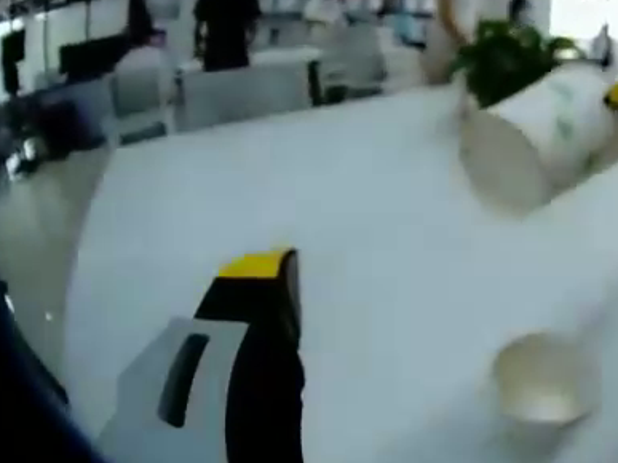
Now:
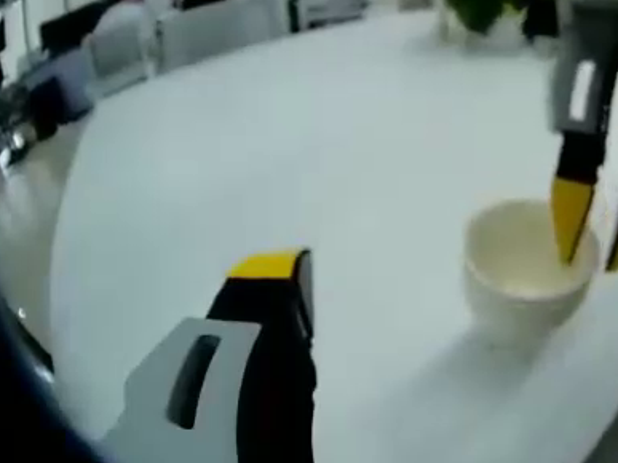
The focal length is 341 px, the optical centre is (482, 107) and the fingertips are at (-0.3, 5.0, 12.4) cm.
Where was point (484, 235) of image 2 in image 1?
[504, 362]
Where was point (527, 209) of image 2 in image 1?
[546, 337]
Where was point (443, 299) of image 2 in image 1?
[450, 375]
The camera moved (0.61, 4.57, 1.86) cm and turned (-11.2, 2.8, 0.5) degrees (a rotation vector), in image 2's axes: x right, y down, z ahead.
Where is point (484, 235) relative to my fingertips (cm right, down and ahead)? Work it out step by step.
Same point in image 1: (504, 362)
Lens distortion: too large to triangulate
Depth by eye: about 19.4 cm
Right of the camera: about 0.1 cm
Down from the camera: about 7.6 cm
Offset = (right, down, depth) - fingertips = (0.1, 7.6, 19.4) - (-0.3, 5.0, 12.4) = (0.4, 2.6, 7.0) cm
If I closed now, would that point be between the fingertips? no
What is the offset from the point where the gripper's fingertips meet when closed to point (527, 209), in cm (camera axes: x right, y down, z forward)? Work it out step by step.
Same point in image 1: (546, 337)
Lens distortion: too large to triangulate
Depth by eye: about 20.5 cm
Right of the camera: about 2.8 cm
Down from the camera: about 6.4 cm
Offset = (right, down, depth) - fingertips = (2.8, 6.4, 20.5) - (-0.3, 5.0, 12.4) = (3.1, 1.4, 8.1) cm
If I closed now, would that point be between the fingertips? no
